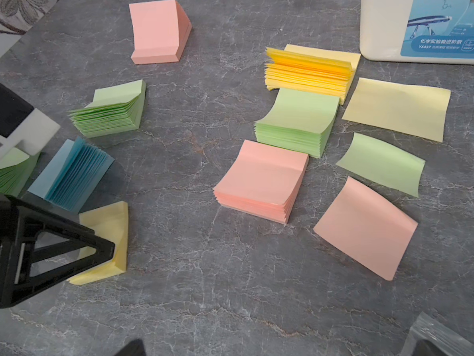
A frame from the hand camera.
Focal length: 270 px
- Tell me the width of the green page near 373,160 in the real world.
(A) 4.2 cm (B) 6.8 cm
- (A)
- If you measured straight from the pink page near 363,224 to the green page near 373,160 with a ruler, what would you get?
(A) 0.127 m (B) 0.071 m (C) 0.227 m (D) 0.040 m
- (B)
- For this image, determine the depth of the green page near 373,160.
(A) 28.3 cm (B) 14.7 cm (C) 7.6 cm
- (A)
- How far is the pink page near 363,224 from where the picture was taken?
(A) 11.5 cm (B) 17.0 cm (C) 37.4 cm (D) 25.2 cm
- (D)
